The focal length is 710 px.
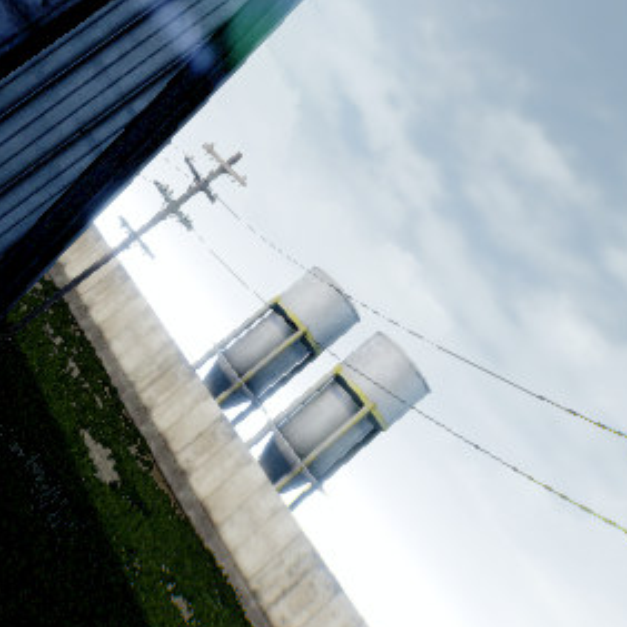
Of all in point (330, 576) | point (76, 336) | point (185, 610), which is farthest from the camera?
point (76, 336)

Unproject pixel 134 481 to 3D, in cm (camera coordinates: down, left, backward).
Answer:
(583, 658, -2706)

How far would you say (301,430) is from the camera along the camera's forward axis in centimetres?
3933

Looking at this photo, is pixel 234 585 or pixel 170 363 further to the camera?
pixel 170 363

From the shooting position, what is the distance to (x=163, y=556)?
80.7ft

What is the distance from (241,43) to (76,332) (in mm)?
27086

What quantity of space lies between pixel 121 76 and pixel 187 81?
4.80 feet

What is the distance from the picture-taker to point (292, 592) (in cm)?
3012

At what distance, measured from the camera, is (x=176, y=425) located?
34140 mm

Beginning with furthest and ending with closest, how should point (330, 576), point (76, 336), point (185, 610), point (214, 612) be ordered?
point (76, 336) > point (330, 576) > point (214, 612) > point (185, 610)

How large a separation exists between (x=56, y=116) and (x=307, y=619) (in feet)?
76.3

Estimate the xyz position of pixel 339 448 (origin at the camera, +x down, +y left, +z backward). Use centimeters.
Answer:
(653, -110, -3956)

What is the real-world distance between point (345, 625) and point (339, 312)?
56.1 ft

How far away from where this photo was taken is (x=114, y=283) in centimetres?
3862

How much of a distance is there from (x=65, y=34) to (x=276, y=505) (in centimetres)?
2421

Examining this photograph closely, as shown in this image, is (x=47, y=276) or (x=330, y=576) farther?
(x=47, y=276)

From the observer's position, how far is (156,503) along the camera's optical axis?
91.4ft

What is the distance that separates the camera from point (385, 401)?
129ft

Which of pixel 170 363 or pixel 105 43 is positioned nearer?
pixel 105 43

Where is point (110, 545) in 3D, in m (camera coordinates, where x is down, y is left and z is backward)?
(5.98, 5.52, -20.23)

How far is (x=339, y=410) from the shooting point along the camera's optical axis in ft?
129

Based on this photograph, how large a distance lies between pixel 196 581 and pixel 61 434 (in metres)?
7.56

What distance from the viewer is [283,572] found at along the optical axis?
30485mm
